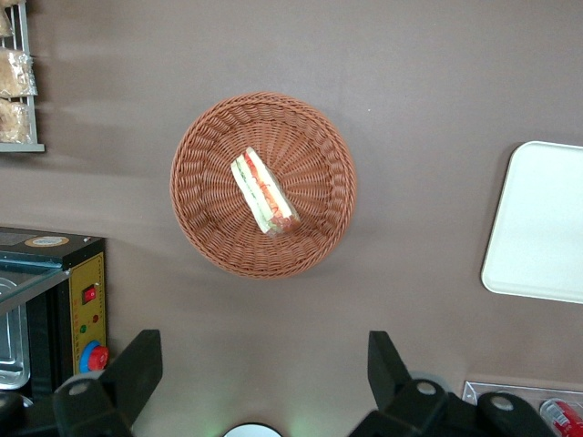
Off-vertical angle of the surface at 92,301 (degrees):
1
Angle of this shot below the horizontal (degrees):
78
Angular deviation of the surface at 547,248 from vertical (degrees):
90
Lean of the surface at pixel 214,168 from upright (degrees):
82
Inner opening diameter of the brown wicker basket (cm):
28
